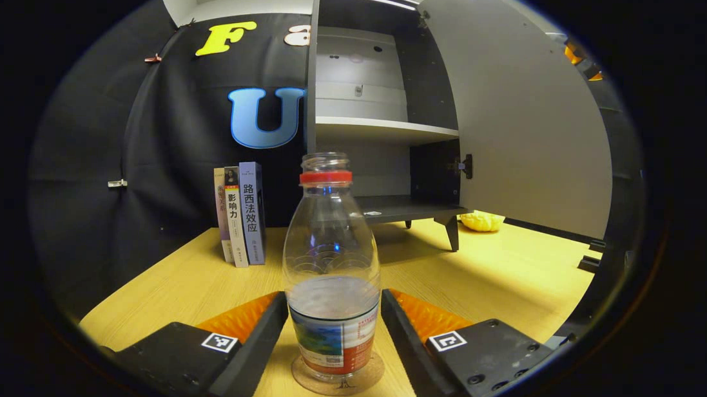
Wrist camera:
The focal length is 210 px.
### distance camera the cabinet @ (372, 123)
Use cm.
The cabinet @ (372, 123) has a depth from the camera of 37.1 cm.

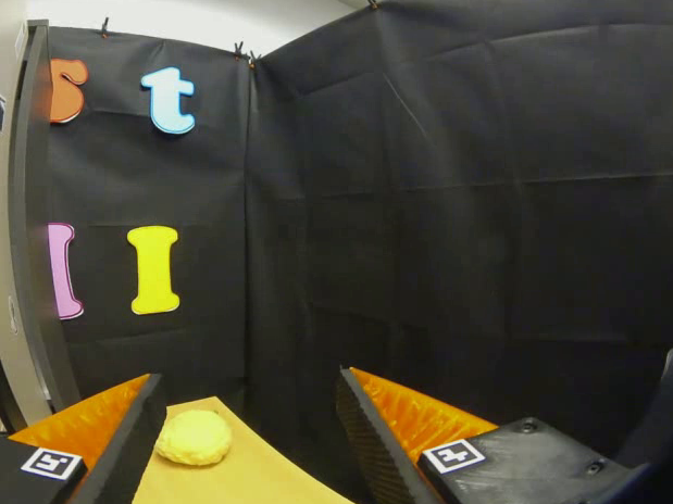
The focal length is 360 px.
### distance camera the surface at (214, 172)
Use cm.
The surface at (214, 172) has a depth from the camera of 95.1 cm.

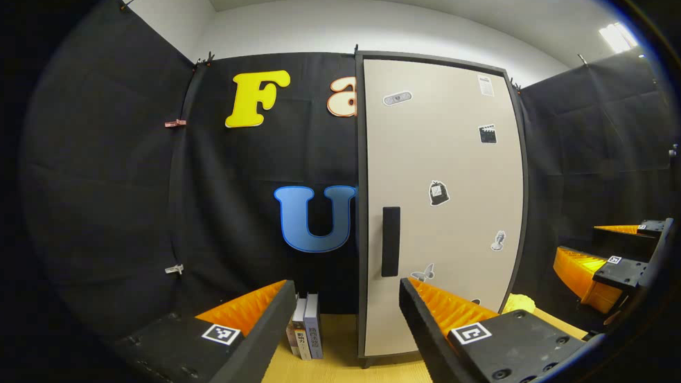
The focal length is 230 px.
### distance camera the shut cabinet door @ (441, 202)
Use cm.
The shut cabinet door @ (441, 202) has a depth from the camera of 39.3 cm.

